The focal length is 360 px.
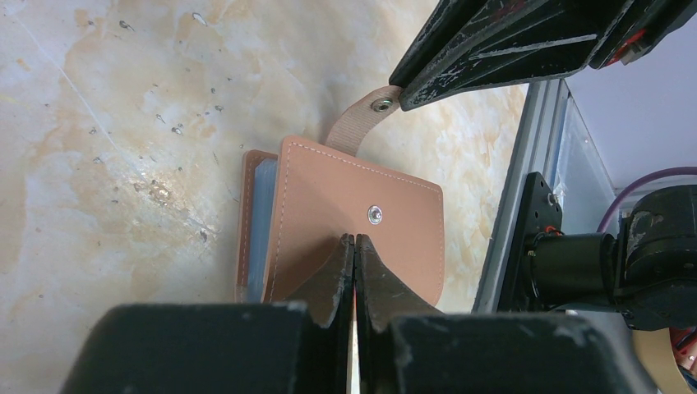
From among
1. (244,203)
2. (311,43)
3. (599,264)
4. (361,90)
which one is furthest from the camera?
(599,264)

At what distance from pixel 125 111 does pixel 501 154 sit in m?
0.300

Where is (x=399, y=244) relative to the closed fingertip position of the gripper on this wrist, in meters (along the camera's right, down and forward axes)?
(0.022, 0.003, 0.023)

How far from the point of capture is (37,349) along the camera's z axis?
4.04 inches

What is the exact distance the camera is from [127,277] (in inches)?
4.73

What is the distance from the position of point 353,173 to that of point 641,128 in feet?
1.766

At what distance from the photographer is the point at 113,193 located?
12.1 cm

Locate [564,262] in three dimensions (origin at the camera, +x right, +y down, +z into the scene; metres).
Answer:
(0.167, 0.052, 0.280)

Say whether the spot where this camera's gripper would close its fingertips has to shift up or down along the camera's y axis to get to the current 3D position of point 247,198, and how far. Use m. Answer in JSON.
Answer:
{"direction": "up", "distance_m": 0.019}

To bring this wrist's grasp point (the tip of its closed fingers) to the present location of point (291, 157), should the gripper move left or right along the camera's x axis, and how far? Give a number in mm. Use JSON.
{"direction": "left", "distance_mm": 24}

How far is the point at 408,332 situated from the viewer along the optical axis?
0.106ft

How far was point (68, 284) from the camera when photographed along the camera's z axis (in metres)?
0.109

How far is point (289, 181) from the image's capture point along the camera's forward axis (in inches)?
5.37

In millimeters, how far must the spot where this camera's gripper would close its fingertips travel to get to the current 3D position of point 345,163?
35

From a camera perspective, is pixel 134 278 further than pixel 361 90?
No

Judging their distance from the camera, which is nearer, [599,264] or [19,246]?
[19,246]

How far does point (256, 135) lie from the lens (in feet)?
0.530

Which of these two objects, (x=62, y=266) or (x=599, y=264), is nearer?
(x=62, y=266)

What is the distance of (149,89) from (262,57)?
56 mm

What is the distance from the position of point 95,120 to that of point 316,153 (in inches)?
3.07

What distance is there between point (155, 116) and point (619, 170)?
65.7 centimetres

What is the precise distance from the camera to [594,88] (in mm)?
486

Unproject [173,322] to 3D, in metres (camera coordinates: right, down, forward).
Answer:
(-0.017, 0.012, 0.033)

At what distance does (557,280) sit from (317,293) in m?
0.263

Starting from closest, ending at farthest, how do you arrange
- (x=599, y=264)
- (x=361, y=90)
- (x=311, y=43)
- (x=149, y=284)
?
1. (x=149, y=284)
2. (x=311, y=43)
3. (x=361, y=90)
4. (x=599, y=264)

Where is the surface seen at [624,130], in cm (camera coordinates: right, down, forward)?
(39.3, -9.8, 51.1)

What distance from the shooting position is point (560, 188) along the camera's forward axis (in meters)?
0.404
